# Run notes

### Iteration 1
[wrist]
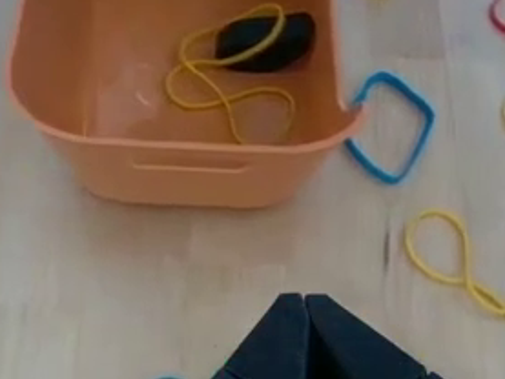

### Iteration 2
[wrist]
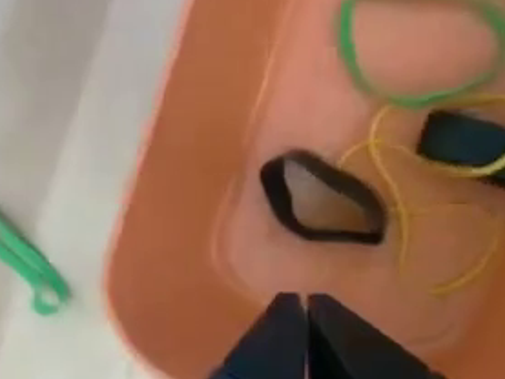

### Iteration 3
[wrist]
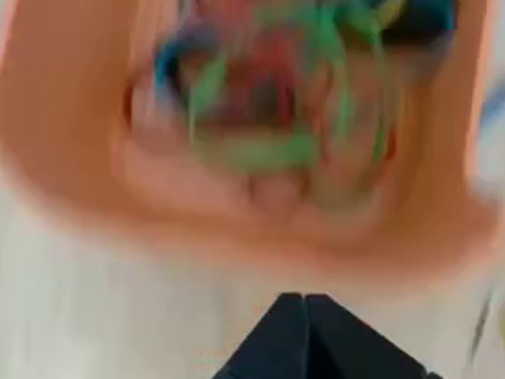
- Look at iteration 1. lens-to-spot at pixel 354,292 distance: 28.4 cm.
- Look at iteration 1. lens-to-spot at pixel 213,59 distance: 33.3 cm.
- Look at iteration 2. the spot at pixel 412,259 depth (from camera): 24.6 cm.
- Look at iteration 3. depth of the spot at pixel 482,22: 19.5 cm.
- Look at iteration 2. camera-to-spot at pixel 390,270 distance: 24.7 cm.
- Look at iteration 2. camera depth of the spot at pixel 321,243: 25.1 cm.
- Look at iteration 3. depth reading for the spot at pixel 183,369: 22.4 cm.
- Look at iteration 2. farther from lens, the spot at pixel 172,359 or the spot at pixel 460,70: The spot at pixel 460,70.
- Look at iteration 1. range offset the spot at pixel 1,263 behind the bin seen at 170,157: 4.0 cm.
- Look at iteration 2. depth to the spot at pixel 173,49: 18.1 cm.
